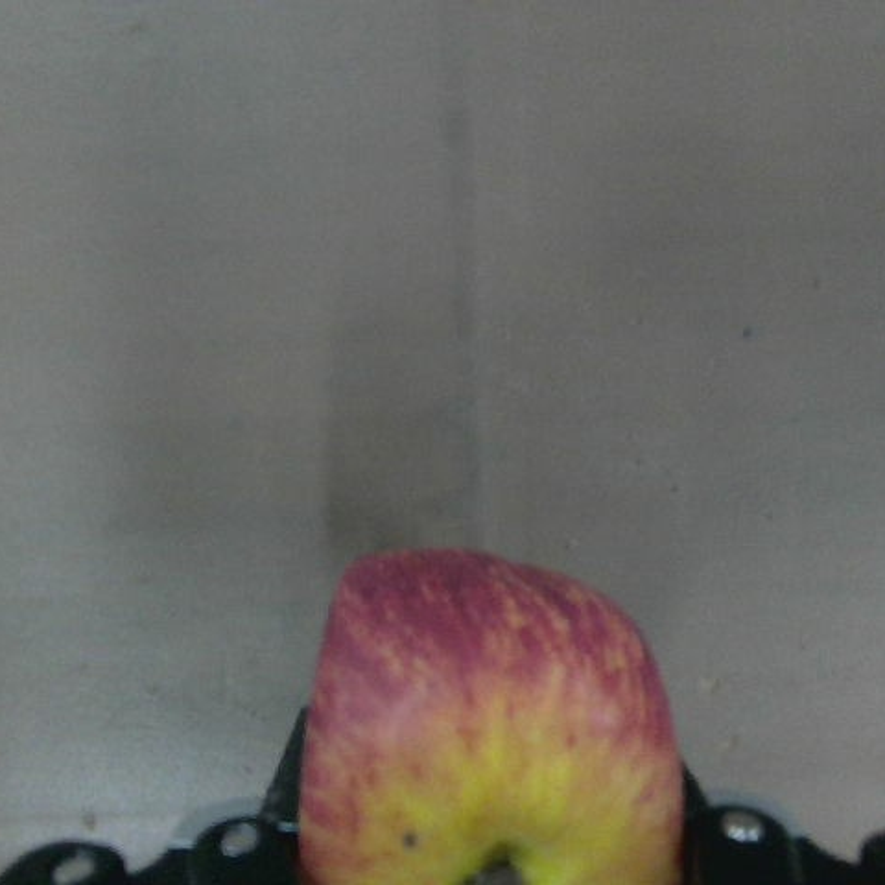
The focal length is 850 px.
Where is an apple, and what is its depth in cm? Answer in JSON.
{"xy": [491, 732], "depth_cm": 11.4}
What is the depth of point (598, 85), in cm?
18.3
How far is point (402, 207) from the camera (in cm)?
18.2
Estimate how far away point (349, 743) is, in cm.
11.7
